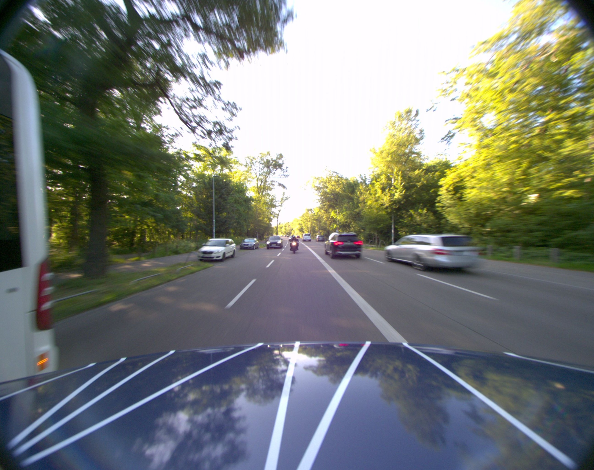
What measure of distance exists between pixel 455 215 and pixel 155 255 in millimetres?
23591

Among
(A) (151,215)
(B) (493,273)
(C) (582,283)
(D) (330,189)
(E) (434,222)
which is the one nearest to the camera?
(B) (493,273)

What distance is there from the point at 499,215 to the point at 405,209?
335 inches

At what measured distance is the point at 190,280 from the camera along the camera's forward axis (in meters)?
8.46

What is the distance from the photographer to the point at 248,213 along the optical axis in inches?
1766

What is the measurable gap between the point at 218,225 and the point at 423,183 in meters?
26.5

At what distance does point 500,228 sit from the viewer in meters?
13.0

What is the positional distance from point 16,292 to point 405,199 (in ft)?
97.7

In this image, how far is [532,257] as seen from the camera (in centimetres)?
1098

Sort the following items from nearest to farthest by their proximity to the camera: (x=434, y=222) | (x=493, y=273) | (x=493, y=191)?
(x=493, y=273) < (x=493, y=191) < (x=434, y=222)

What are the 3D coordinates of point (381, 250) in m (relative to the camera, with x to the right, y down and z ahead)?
(7.91, 1.25, 19.86)

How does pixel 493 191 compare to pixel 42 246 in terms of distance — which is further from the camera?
pixel 493 191

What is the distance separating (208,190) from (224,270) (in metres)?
19.6

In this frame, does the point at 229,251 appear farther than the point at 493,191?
No

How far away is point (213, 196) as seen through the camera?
26.7m

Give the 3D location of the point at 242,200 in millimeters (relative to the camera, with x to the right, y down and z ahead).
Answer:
(-10549, -7023, 39502)

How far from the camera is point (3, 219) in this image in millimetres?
1445

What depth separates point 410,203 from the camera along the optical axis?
26651mm

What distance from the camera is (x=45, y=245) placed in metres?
1.58

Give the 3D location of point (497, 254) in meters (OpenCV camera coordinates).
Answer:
(5.71, 0.50, 5.97)

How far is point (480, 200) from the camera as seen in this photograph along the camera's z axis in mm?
16824

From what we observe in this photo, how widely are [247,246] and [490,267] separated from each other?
2224 centimetres

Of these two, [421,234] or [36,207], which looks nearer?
[36,207]
